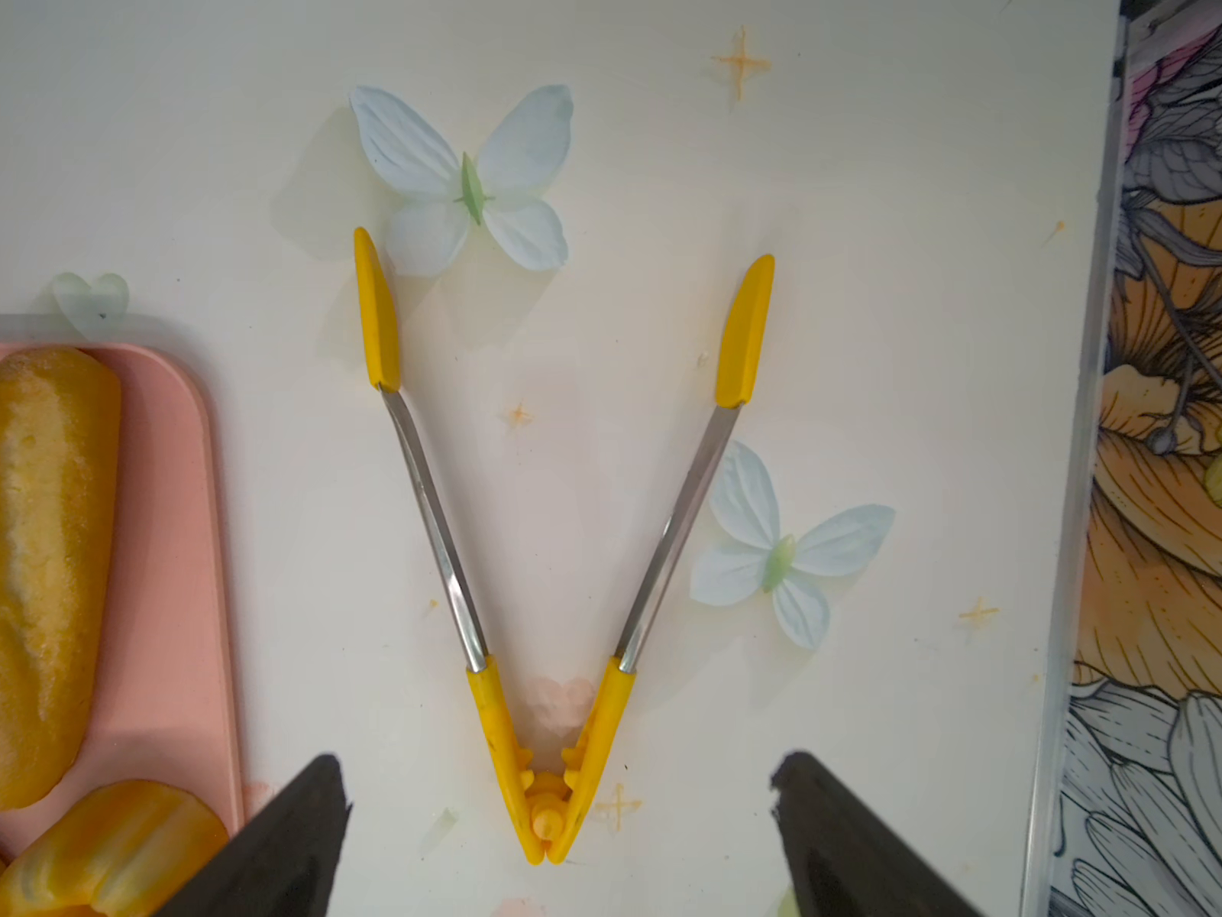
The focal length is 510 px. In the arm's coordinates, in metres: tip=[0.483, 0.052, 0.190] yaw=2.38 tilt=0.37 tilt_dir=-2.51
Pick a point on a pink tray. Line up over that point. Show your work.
Pink tray: at (160, 733)
Where the gripper would land: (541, 545)
Error right in the picture ~ -0.196 m
Error up in the picture ~ -0.089 m
Picture right, in the arm's axes = (cos(yaw), sin(yaw)) = (cos(2.38), sin(2.38)) = (-0.724, 0.690)
Picture up, in the arm's axes = (-sin(yaw), cos(yaw)) = (-0.690, -0.724)
Move = error right * picture right + error up * picture up = -0.196 * (-0.724, 0.690) + (-0.089) * (-0.690, -0.724) = (0.203, -0.071) m
Target = tip + move = (0.483, 0.052) + (0.203, -0.071) = (0.686, -0.019) m
Length of the move = sqrt(0.203**2 + (-0.071)**2) = 0.215 m
Lined up before moving (within 0.02 m)? 0.215 >= 0.02, so no
